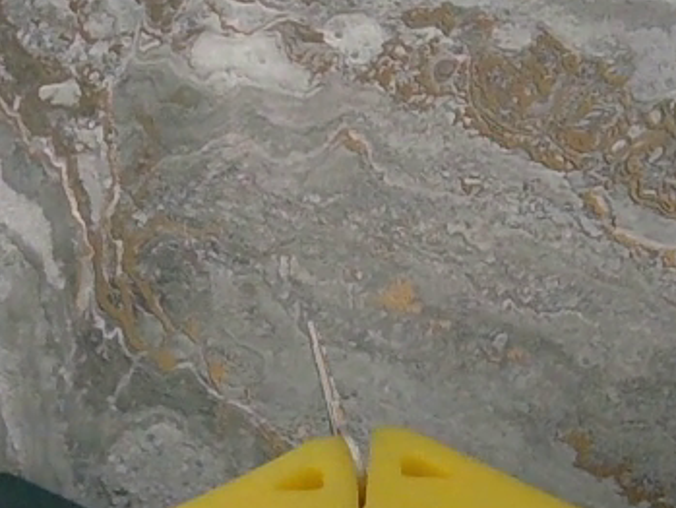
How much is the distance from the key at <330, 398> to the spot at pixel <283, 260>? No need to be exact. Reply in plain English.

Taking depth into account, the key at <330, 398> and the spot at pixel <283, 260> are 3cm apart.

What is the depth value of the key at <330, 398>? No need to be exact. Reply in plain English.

The range from the camera to the key at <330, 398> is 17cm.

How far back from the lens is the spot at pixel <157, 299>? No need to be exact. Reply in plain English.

In camera coordinates, the spot at pixel <157, 299> has a depth of 19cm.

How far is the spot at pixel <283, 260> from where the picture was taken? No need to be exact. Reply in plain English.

Along the camera's viewing axis, the spot at pixel <283, 260> is 18cm out.

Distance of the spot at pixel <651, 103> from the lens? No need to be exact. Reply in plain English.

Relative to the camera, the spot at pixel <651, 103> sits at a depth of 15cm.

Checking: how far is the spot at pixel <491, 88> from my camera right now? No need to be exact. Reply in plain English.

The spot at pixel <491, 88> appears at a camera distance of 17cm.

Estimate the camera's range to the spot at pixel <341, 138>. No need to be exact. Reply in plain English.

The z-distance from the camera to the spot at pixel <341, 138> is 18cm.

